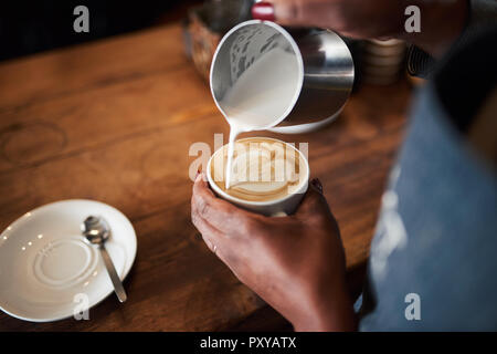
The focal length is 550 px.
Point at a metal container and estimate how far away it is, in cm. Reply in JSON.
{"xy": [312, 64], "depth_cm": 45.7}
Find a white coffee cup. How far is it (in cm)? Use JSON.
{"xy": [273, 204], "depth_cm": 45.7}
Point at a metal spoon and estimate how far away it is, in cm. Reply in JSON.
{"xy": [99, 238], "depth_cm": 54.1}
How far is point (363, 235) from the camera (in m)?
0.569
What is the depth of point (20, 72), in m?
0.782
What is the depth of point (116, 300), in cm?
50.8
